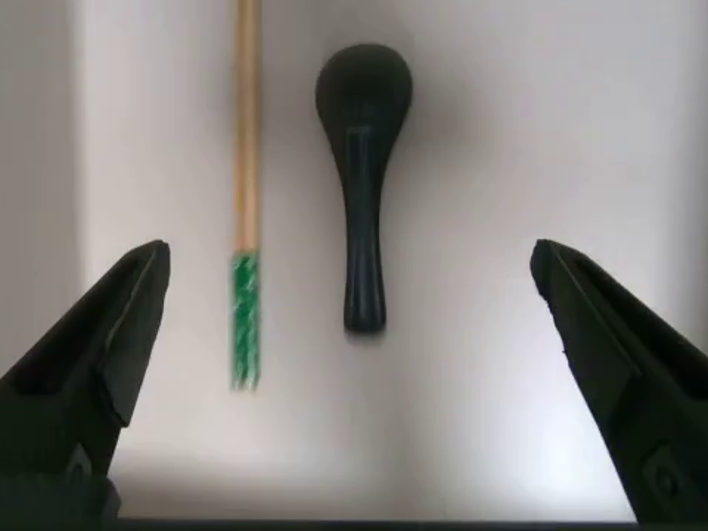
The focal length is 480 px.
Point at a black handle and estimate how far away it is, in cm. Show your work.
Location: (365, 83)
Edge pixels: (363, 44), (363, 332)
Span in pixels = 332 - 44 = 288 px
Real span ≈ 14.4 cm
Depth = focal length × real span / span in pixels = 480 × 14.4 / 288 = 24.0 cm
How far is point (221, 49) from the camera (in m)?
0.251
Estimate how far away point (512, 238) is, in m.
0.258
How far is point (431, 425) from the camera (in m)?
0.274
